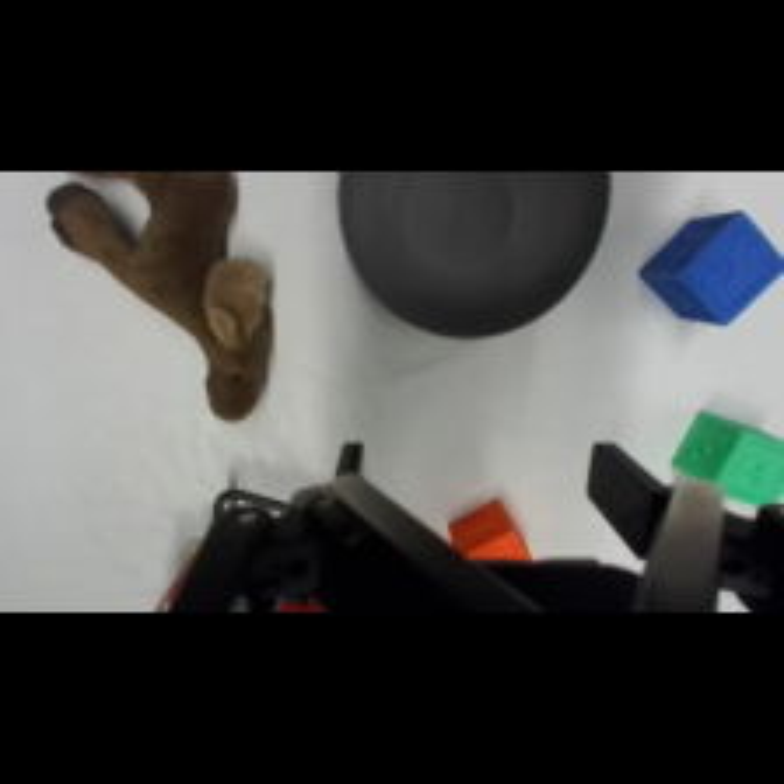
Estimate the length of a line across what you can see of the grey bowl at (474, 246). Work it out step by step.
True span ≈ 16.7 cm
Opposite edges: (348, 255), (593, 255)
Apparent span = 593 - 348 = 245 px
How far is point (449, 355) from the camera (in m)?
0.359
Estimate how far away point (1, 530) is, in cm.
39.6
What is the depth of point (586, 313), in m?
0.352
